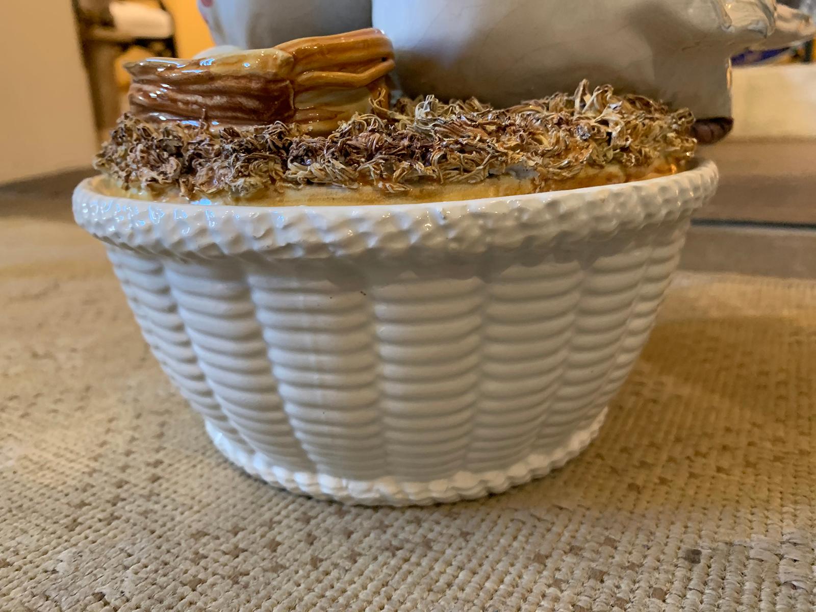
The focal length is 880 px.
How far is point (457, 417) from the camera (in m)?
0.420
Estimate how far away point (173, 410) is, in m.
0.575
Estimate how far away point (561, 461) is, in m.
0.482
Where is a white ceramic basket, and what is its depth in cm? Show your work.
Location: (402, 328)
Edges: (147, 338), (651, 318)
Span in the image = √((651 - 147)² + (338 - 318)²) = 504 px
Real span ≈ 23.0 cm
Depth = focal length · real span / span in the image = 880 · 23.0 / 504 = 40.2 cm
